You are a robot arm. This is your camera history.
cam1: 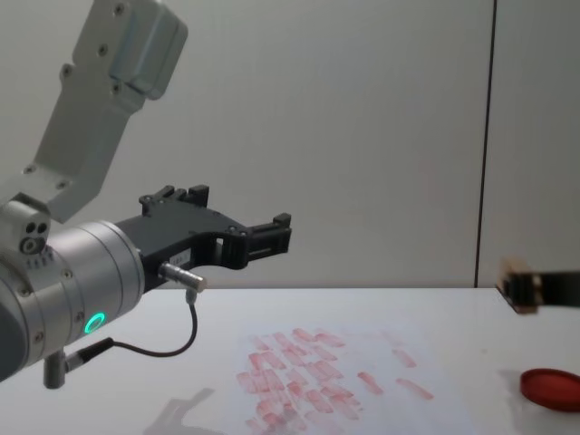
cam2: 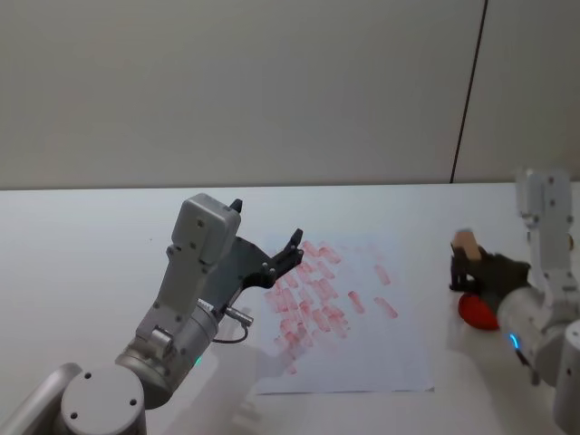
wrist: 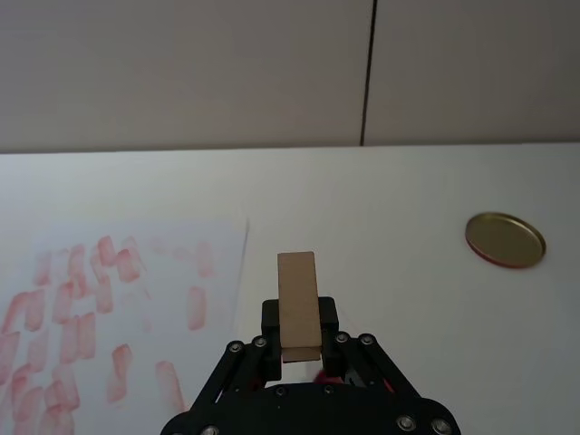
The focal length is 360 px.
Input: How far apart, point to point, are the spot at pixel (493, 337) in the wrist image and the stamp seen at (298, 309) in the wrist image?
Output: 7.3 in
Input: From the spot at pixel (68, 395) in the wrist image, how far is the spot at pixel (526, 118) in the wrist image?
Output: 19.5 in
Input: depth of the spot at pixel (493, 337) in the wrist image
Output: 10.3 in
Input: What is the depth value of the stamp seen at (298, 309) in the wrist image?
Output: 6.3 in
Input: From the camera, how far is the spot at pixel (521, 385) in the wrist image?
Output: 9.3 in
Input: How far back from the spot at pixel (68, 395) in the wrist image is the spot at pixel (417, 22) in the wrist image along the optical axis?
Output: 3.2 in
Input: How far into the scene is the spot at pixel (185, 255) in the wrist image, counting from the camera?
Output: 12.8 in
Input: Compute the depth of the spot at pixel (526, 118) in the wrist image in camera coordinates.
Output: 15.3 in
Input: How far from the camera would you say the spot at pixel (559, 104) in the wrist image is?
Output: 14.8 in
